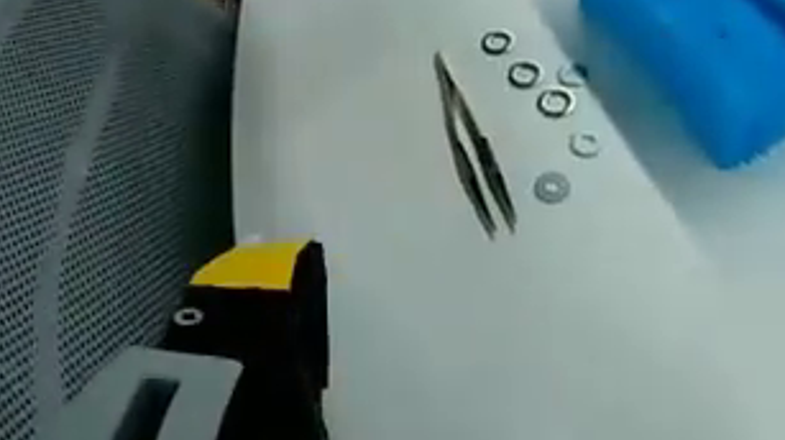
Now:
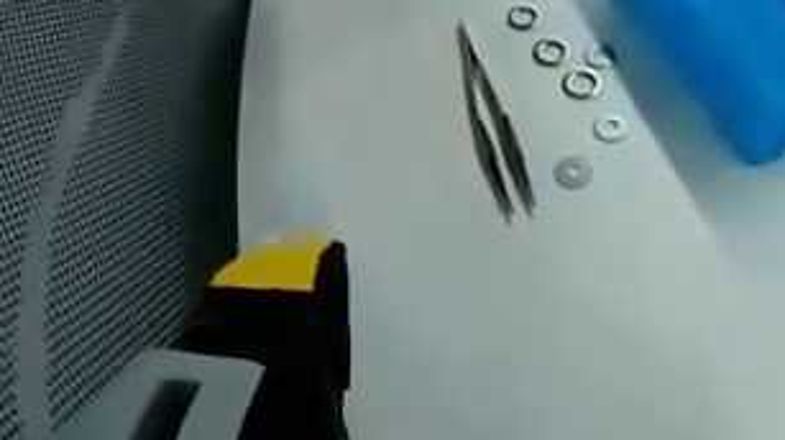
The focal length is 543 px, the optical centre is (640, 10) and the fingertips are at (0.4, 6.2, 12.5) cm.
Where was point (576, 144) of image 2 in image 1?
[554, 160]
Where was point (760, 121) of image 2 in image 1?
[731, 126]
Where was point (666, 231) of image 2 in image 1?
[646, 238]
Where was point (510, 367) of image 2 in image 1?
[498, 375]
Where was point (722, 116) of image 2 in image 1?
[694, 124]
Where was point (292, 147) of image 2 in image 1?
[284, 187]
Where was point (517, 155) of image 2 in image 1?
[497, 174]
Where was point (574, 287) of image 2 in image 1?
[557, 297]
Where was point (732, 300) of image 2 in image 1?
[714, 301]
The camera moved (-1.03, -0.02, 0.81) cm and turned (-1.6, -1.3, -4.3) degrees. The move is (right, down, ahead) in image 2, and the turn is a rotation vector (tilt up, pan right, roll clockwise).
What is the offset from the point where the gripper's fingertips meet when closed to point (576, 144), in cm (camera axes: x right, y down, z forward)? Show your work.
Same point in image 1: (554, 160)
Lens distortion: too large to triangulate
Estimated depth ≈ 23.7 cm
Right of the camera ≈ -2.9 cm
Down from the camera ≈ 6.0 cm
From the fingertips = (right, down, depth) - fingertips = (-2.9, 6.0, 23.7) - (0.4, 6.2, 12.5) = (-3.3, -0.2, 11.2) cm
Between the fingers? no
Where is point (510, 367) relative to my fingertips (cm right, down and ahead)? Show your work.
Same point in image 1: (498, 375)
Lens distortion: too large to triangulate
Estimated depth ≈ 15.9 cm
Right of the camera ≈ -4.6 cm
Down from the camera ≈ 12.7 cm
From the fingertips = (right, down, depth) - fingertips = (-4.6, 12.7, 15.9) - (0.4, 6.2, 12.5) = (-5.0, 6.5, 3.4) cm
Between the fingers? no
